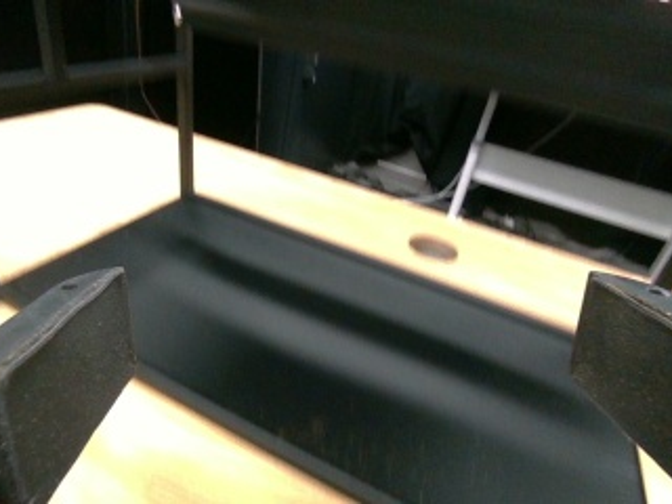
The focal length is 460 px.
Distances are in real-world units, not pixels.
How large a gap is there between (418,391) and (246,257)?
175mm

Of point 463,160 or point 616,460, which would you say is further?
point 463,160

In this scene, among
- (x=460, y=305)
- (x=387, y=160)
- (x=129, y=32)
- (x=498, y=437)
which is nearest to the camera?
(x=498, y=437)

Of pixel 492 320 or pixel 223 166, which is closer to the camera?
pixel 492 320

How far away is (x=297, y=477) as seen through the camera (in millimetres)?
233

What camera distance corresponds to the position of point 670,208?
1.465 m

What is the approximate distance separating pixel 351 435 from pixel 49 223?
0.310 m

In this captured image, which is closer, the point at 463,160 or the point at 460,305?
the point at 460,305

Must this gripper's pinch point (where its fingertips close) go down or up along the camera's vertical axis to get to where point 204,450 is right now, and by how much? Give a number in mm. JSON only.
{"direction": "down", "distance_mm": 97}

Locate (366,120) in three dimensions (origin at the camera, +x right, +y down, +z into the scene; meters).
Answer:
(0.133, -0.583, 2.037)

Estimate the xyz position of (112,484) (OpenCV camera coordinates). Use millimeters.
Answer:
(-106, 110, 210)

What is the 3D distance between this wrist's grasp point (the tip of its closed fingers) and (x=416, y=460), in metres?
0.177

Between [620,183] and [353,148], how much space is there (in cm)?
106.0

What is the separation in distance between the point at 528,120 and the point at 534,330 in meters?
1.414

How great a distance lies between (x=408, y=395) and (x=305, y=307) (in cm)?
9.8

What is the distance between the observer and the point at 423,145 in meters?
1.869

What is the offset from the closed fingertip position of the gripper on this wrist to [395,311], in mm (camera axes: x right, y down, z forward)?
(43, 39, 241)

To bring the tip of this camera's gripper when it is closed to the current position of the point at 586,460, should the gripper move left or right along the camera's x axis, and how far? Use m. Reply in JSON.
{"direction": "right", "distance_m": 0.141}

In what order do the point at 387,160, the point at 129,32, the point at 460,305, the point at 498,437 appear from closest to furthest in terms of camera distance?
1. the point at 498,437
2. the point at 460,305
3. the point at 129,32
4. the point at 387,160

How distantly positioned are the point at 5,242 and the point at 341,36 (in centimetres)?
30.0

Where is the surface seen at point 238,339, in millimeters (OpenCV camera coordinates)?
(-65, 58, 301)

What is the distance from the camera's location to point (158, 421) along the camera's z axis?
9.54 inches

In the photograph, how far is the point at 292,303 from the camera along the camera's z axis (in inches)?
13.36

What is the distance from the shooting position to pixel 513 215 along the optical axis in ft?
6.369

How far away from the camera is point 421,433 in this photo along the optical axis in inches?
10.39

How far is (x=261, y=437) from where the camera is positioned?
24.3cm

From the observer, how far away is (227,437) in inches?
9.58
